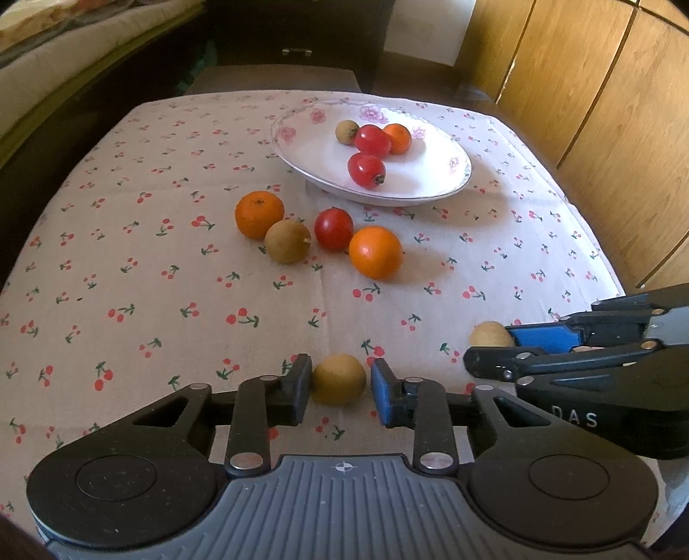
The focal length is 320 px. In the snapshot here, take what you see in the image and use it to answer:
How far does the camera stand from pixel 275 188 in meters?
0.25

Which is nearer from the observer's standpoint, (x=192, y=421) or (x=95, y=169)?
(x=192, y=421)

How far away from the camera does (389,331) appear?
0.636ft

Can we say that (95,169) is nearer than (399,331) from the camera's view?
No

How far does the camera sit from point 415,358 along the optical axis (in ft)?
0.61

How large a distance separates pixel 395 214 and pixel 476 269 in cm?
7.9

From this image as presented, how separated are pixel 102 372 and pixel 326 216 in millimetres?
173

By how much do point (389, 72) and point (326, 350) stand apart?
1452 millimetres

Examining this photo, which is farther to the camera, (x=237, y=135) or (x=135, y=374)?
(x=237, y=135)

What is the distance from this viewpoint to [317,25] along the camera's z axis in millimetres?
735

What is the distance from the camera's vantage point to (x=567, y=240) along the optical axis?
283 millimetres

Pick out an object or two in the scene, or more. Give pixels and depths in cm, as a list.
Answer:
- dark cabinet (297,38): 76.7 cm
- brown longan (287,241): 19.5 cm
- tomato (333,229): 21.0 cm
- white flowered plate (310,148): 28.4 cm
- tan longan (338,379): 14.2 cm
- cherry-print cloth (150,280): 18.4 cm

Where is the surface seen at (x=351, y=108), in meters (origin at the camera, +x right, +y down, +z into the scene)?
(0.008, -0.204, 0.318)

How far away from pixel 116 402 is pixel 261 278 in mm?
118

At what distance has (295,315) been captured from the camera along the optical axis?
19.0 cm

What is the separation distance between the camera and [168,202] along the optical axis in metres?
0.23

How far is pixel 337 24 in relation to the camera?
740 mm

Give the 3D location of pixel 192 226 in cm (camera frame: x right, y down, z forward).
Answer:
(-11.2, -4.8, 21.6)
